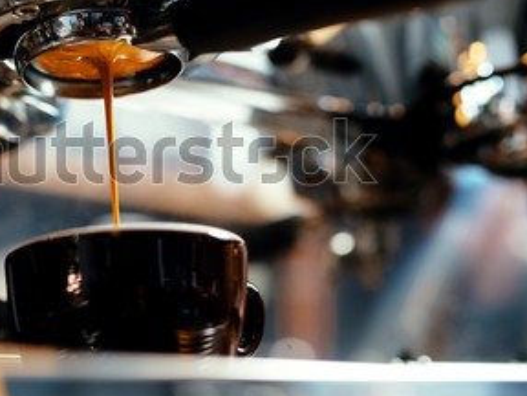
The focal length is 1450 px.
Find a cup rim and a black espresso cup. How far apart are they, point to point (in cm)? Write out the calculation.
Cup rim: pixel (132, 230), depth ≈ 52.4 cm
Black espresso cup: pixel (136, 290), depth ≈ 51.9 cm
Offset across the image ≈ 2.2 cm
Depth offset = 52.4 - 51.9 = 0.5 cm
Straight-line distance = √(offset across the image² + depth offset²) = √(2.2² + 0.5²) = 2.3 cm
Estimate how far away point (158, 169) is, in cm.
75.3
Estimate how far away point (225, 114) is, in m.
0.766
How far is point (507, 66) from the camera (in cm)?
77.7
